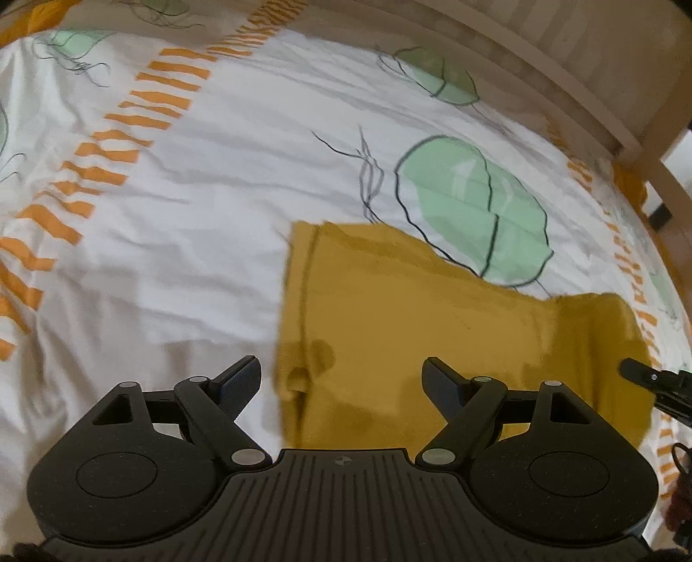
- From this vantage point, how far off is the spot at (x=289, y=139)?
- 32.4 centimeters
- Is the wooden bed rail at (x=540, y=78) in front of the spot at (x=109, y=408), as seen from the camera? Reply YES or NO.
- NO
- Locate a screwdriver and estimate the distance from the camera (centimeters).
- This photo doesn't show any screwdriver.
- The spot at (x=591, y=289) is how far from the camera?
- 36.2 centimeters
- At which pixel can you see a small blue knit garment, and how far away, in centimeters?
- I can't spot any small blue knit garment.
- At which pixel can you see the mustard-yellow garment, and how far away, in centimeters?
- (x=389, y=311), 23.9 centimeters
